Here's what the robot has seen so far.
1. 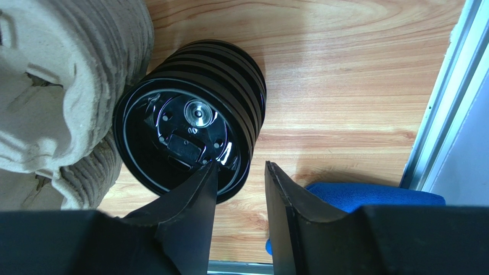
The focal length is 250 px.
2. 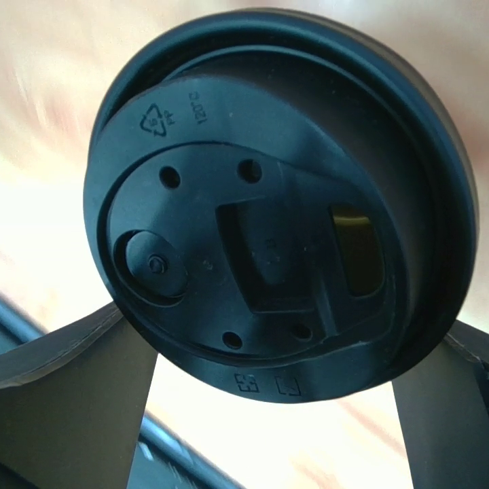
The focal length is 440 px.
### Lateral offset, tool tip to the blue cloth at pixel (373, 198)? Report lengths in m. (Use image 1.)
Right 0.137 m

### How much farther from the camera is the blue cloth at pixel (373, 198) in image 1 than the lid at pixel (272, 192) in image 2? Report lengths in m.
0.172 m

